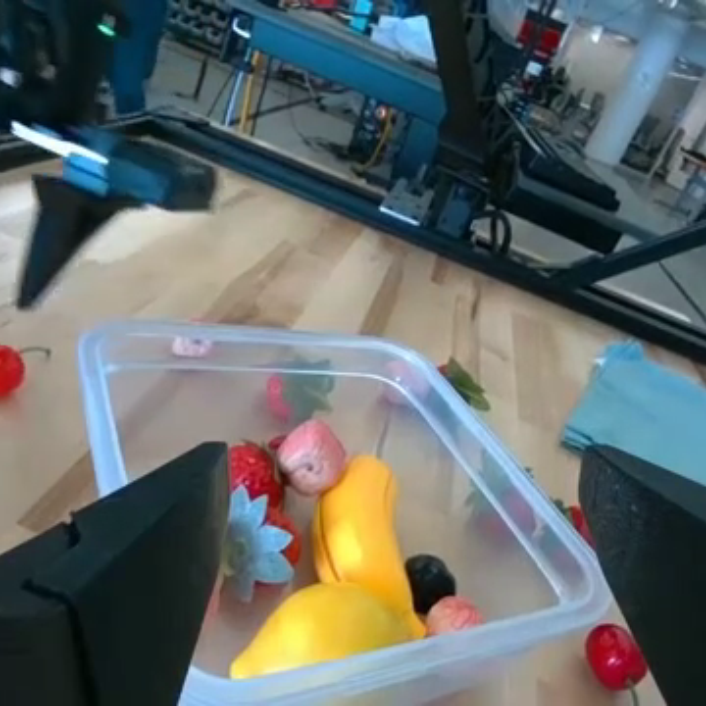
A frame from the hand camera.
The vertical direction in the image that takes the gripper away from the yellow lemon-shaped fruit located at 330,624 is up.
Taking the yellow lemon-shaped fruit located at 330,624 as reference, the tupperware appears on the left side in the photo.
Comparing the yellow banana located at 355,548 with the red strawberry located at 252,463, the object closer to the gripper's fingertips is the yellow banana.
the depth move for the tupperware to reach the yellow lemon-shaped fruit located at 330,624, relative to the camera, is closer
The tupperware is the target; the vertical direction the yellow lemon-shaped fruit located at 330,624 needs to travel in the image is up.
